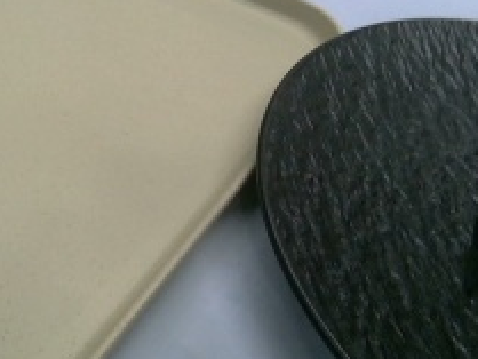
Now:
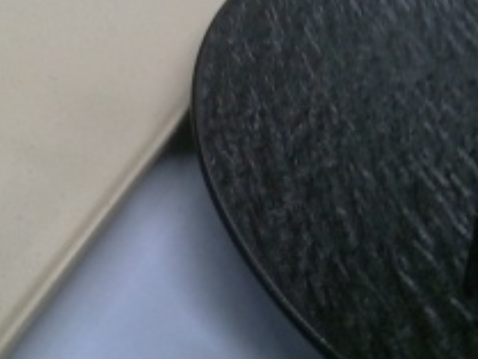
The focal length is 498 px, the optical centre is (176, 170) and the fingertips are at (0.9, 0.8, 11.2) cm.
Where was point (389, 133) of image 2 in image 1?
[440, 204]
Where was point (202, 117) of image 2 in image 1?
[267, 179]
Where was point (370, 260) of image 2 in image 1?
[424, 324]
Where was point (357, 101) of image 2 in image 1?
[409, 172]
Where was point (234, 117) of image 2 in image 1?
[295, 180]
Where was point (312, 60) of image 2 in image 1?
[366, 131]
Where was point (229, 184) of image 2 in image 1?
[292, 242]
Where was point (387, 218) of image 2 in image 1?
[439, 285]
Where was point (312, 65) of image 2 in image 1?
[366, 135]
